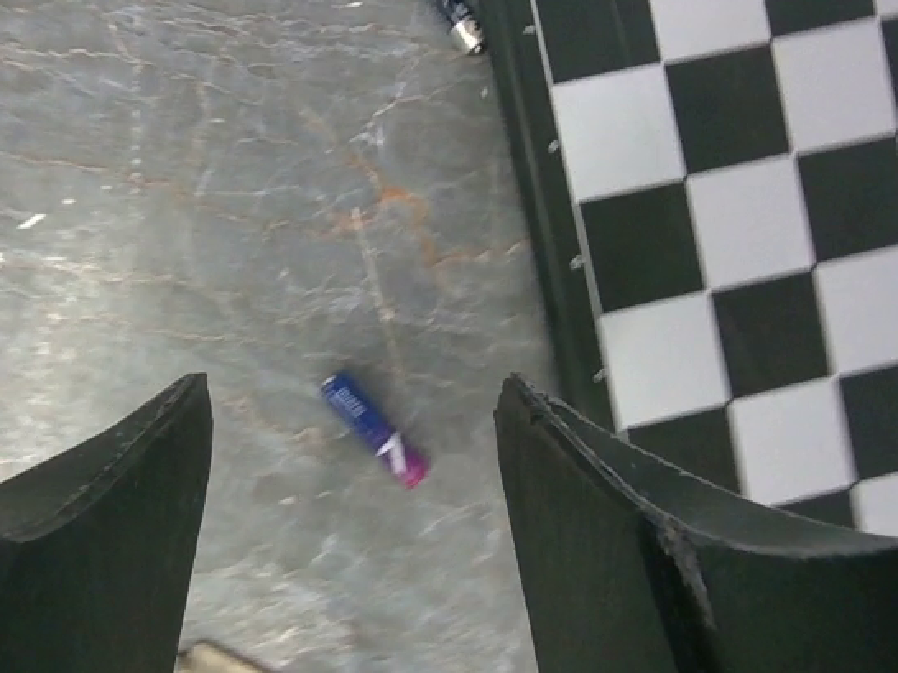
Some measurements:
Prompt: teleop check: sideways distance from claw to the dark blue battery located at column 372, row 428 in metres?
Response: right: 0.005 metres

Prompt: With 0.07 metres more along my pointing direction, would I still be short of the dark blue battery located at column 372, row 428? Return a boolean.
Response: false

